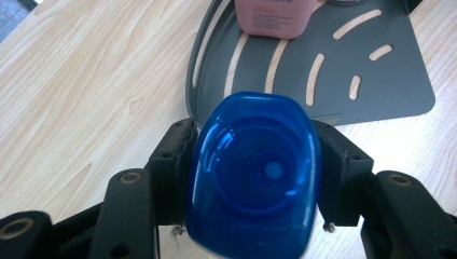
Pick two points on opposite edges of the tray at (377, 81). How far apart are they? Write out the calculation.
Physical size ≈ 22.1 cm
Edge pixels: (189, 62), (424, 62)
Apparent size = 424 - 189 = 235 px
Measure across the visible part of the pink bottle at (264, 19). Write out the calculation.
Physical size ≈ 6.4 cm
Edge pixels: (237, 19), (308, 19)
Apparent size = 308 - 237 = 71 px
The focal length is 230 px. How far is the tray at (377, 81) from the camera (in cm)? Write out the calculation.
Distance from the camera = focal length * physical size / apparent size = 230 * 22.1 / 235 = 21.6 cm
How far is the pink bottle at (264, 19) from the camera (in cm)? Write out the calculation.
Distance from the camera = focal length * physical size / apparent size = 230 * 6.4 / 71 = 20.7 cm
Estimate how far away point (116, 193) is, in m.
0.065
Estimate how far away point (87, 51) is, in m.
0.266
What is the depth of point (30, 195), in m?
0.238
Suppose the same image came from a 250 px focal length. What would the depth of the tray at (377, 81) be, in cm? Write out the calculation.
Distance from the camera = focal length * physical size / apparent size = 250 * 22.1 / 235 = 23.5 cm
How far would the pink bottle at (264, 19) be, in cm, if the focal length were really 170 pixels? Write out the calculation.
Distance from the camera = focal length * physical size / apparent size = 170 * 6.4 / 71 = 15.3 cm
